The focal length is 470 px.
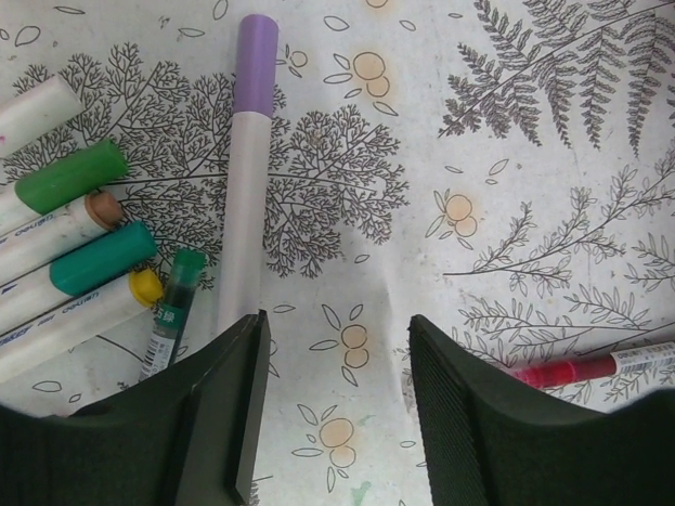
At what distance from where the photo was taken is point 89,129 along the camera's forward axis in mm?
150

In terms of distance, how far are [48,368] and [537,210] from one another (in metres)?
0.183

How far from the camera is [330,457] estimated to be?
171 mm

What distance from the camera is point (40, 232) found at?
14.0 cm

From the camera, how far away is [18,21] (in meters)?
0.145

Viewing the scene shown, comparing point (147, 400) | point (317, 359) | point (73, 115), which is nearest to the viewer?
point (147, 400)

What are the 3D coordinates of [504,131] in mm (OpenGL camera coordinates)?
(62, 45, -173)

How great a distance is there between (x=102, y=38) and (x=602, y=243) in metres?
0.195

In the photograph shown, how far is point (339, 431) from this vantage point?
6.73 inches

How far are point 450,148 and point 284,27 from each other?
0.071 metres

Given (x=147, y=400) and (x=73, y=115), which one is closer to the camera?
(x=147, y=400)

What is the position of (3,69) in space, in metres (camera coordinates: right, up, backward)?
(-0.103, 0.057, -0.145)

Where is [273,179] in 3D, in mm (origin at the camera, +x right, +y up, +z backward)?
(-22, 25, -161)

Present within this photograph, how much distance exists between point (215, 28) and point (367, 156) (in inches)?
2.58

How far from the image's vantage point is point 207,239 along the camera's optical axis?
0.158 m

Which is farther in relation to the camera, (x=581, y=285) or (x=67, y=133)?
(x=581, y=285)

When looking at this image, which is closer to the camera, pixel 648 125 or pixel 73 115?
pixel 73 115

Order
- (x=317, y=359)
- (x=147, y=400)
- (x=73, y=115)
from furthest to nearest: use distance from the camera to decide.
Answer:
(x=317, y=359) > (x=73, y=115) > (x=147, y=400)

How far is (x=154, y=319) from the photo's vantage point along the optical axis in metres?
0.157

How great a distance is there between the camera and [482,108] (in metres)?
0.171

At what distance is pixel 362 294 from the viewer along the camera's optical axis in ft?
0.554

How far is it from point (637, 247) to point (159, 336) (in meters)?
0.185

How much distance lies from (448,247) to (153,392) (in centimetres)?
12.0
